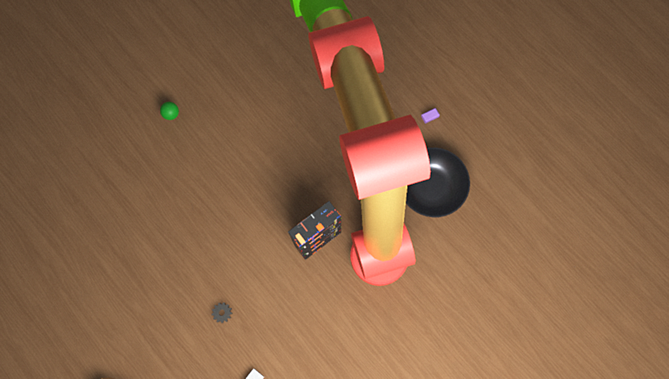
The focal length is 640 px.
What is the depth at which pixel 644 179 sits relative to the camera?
1.358 m

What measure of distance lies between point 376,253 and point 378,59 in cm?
34.6

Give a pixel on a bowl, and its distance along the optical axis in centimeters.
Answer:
(440, 185), 135.5 centimeters

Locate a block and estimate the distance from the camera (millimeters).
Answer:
(430, 115), 1381 millimeters

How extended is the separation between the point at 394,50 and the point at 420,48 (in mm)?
58

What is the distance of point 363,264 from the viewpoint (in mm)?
1161

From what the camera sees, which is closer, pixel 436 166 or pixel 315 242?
pixel 315 242

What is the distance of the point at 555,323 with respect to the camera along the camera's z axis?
50.80 inches

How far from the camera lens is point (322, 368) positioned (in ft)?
4.183

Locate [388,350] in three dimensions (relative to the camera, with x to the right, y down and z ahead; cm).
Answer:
(10.8, 32.1, 128.2)

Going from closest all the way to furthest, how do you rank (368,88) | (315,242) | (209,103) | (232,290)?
(368,88)
(315,242)
(232,290)
(209,103)

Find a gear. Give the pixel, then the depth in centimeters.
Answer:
[218,309], 129.5 centimeters

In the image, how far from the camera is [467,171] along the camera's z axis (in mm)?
1325

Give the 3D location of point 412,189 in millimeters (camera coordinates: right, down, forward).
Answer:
(164, -1, 1352)

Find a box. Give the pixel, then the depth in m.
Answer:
(316, 230), 1.157 m

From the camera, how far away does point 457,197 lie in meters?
1.334

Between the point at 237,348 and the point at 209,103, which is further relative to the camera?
the point at 209,103

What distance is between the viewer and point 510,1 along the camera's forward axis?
1458mm

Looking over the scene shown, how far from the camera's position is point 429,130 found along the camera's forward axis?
1.388 metres

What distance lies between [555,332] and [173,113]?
90.9 centimetres

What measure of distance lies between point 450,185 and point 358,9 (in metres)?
0.455
